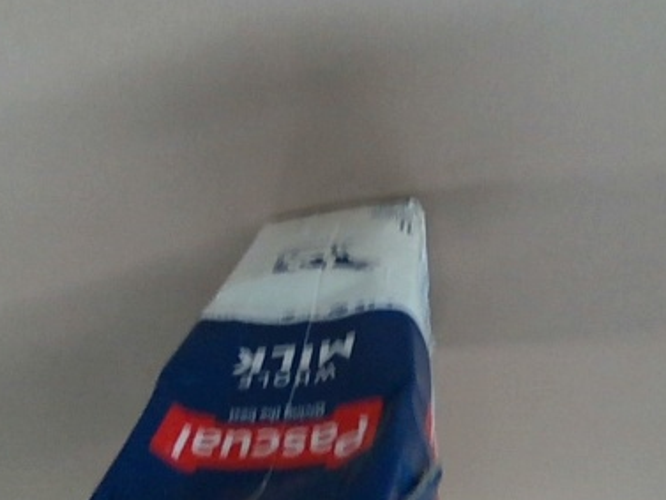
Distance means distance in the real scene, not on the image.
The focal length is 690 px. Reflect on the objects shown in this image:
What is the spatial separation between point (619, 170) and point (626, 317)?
0.234ft

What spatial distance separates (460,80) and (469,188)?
0.046 meters

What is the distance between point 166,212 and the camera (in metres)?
0.322

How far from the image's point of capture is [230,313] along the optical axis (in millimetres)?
221

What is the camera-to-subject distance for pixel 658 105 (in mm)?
287

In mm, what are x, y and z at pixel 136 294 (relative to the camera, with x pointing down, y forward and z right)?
(22, 339, -98)

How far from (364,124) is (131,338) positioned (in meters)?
0.161

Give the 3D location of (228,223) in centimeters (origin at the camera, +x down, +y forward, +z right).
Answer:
(-1.2, 32.1, -4.9)

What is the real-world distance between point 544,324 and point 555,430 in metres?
0.063

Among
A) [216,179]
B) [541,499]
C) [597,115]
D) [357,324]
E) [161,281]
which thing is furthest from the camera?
[541,499]

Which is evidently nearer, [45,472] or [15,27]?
[15,27]

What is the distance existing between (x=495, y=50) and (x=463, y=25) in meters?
0.016

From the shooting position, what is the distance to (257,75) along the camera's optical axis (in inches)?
11.63

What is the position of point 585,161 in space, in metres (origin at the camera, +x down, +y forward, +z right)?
(-0.037, 0.297, 0.108)

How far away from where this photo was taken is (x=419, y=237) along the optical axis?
28.7 centimetres

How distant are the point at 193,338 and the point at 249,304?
0.97 inches

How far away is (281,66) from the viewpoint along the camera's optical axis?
11.55 inches

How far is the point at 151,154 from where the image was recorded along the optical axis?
31.2 centimetres

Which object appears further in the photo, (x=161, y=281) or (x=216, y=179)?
(x=161, y=281)

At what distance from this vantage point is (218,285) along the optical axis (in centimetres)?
33.2

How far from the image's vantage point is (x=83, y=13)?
29.2 centimetres

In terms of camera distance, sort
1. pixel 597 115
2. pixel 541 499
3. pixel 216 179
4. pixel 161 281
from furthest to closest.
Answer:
pixel 541 499, pixel 161 281, pixel 216 179, pixel 597 115

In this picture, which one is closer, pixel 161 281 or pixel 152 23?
pixel 152 23
